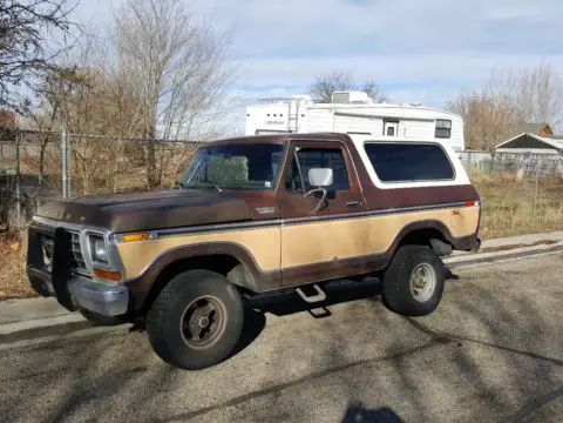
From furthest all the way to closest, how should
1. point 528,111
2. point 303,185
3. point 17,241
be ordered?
point 528,111, point 17,241, point 303,185

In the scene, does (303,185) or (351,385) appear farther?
(303,185)

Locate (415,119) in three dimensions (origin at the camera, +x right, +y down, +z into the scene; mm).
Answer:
(4137, -2836, 18273)

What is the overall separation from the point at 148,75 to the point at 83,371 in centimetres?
1192

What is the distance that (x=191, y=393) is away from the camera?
4.51m

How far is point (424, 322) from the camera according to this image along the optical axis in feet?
21.0

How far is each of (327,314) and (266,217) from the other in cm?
197

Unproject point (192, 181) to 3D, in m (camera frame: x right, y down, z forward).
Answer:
(-0.90, -0.30, 6.07)

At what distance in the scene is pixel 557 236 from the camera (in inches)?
519

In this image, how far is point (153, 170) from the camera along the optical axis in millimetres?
10479

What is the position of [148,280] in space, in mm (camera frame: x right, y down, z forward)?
(-1016, 524, 4566)

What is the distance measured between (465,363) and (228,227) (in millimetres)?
2360

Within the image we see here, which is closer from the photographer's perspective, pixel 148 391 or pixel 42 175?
pixel 148 391

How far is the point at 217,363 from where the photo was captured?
5.07 metres

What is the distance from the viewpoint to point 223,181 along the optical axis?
5.71 meters

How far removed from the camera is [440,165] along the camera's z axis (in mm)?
7007

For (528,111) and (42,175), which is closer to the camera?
(42,175)

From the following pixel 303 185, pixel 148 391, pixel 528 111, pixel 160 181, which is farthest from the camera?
pixel 528 111

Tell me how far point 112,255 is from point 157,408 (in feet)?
3.78

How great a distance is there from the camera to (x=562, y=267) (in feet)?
31.8

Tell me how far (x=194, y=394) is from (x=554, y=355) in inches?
128

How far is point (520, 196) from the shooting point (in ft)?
73.6

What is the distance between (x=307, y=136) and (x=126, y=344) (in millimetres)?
2604
